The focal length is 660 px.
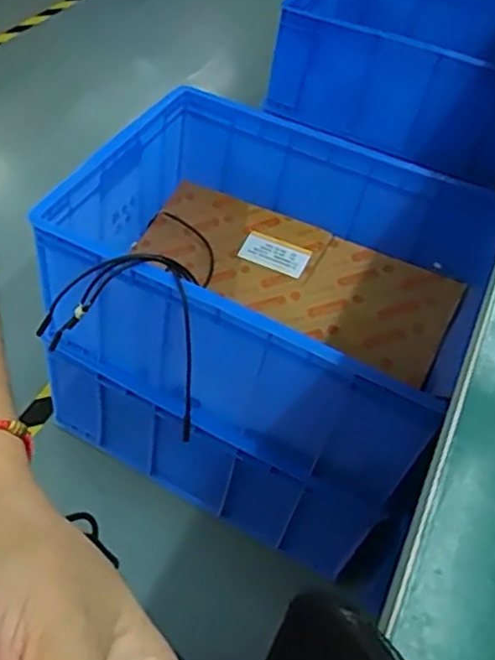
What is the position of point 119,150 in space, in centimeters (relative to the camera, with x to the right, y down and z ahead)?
(-17.6, -24.9, 88.3)

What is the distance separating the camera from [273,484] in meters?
0.91

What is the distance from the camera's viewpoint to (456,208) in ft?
3.13

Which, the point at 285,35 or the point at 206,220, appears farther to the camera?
the point at 285,35

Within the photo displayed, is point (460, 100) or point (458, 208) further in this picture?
point (460, 100)

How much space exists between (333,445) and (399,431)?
0.345ft

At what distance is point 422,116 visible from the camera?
4.496 feet

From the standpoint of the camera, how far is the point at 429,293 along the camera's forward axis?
93.7 cm

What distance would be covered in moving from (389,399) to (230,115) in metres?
0.51

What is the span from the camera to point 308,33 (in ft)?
4.34

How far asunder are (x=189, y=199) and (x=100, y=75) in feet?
4.84

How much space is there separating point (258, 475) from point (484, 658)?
662 mm

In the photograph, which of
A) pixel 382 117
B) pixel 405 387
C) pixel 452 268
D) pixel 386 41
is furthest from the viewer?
pixel 382 117

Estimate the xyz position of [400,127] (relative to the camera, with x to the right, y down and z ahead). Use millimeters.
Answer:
(317, -428, 1415)

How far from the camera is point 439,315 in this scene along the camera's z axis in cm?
91.6

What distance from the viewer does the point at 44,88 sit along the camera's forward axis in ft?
6.89

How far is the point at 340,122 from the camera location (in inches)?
56.47

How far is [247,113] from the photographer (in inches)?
38.87

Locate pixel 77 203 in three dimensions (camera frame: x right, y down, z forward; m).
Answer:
(-0.222, -0.166, 0.835)

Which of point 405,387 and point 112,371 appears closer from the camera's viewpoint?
point 405,387

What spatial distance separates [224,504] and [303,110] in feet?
2.87

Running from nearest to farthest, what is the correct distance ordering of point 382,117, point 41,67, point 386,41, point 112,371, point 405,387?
point 405,387 < point 112,371 < point 386,41 < point 382,117 < point 41,67

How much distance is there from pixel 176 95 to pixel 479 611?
86.8cm
